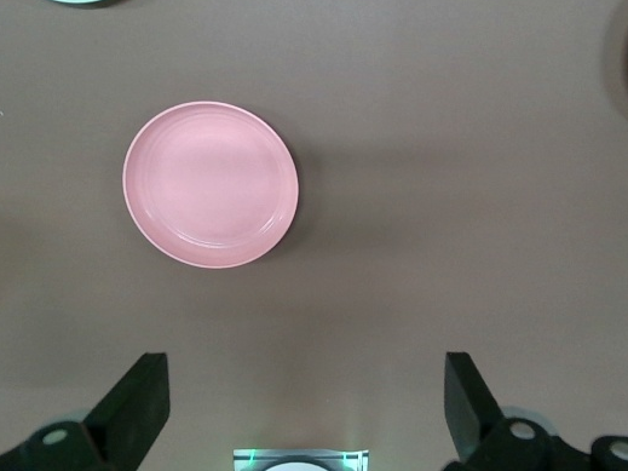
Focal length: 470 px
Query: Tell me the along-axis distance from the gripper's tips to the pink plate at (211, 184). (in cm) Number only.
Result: 39.3
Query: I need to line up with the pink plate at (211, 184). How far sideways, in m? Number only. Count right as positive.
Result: -0.140
